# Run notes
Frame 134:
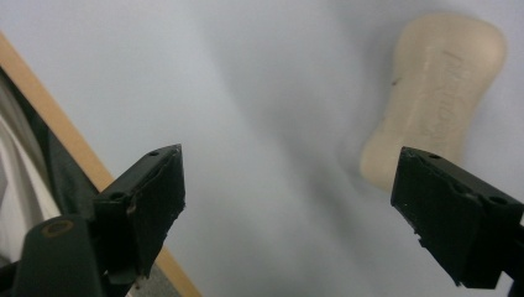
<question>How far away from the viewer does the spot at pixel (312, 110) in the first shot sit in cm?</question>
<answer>16.4 centimeters</answer>
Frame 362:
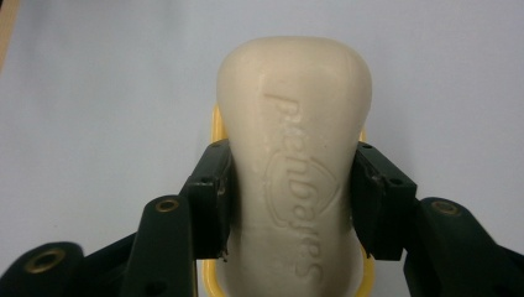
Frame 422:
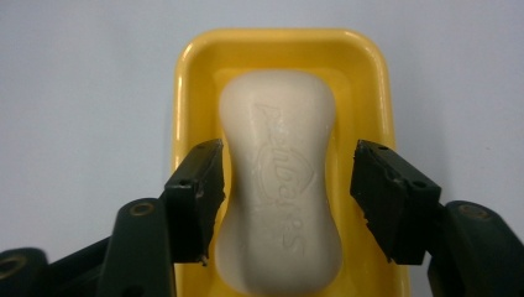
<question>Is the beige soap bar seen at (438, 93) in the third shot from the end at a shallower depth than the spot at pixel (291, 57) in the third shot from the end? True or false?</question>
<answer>true</answer>
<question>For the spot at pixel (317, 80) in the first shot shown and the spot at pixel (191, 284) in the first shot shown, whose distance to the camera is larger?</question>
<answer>the spot at pixel (191, 284) in the first shot shown</answer>
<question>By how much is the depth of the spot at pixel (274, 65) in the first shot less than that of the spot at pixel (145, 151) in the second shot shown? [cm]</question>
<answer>2.9 centimeters</answer>
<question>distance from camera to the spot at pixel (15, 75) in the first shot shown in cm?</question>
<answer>17.8 centimeters</answer>
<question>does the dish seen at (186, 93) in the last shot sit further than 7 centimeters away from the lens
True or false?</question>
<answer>true</answer>
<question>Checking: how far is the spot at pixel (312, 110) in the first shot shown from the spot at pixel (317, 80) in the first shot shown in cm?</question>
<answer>1.9 centimeters</answer>
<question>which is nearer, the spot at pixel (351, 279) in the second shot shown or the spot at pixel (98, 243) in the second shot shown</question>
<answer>the spot at pixel (351, 279) in the second shot shown</answer>
